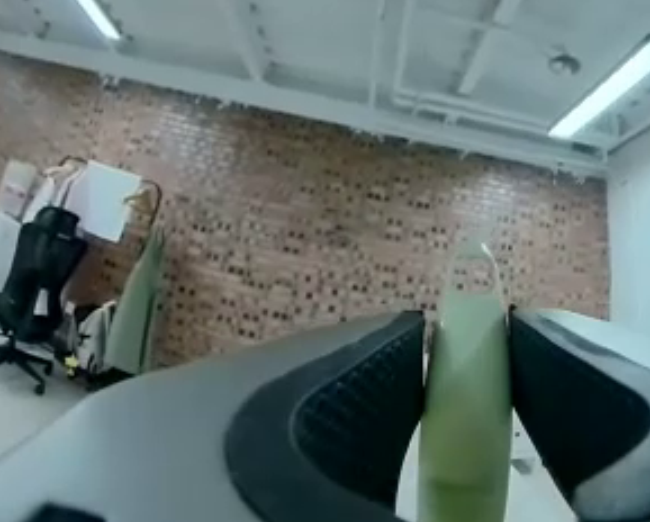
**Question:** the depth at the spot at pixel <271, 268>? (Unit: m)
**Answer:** 2.79 metres

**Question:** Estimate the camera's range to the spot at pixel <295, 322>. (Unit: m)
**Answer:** 2.74 metres

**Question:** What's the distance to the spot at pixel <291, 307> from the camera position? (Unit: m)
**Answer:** 2.75 metres

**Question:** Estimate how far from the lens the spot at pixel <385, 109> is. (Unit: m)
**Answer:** 2.78 metres

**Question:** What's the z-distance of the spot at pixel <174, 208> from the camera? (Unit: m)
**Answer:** 2.92 metres

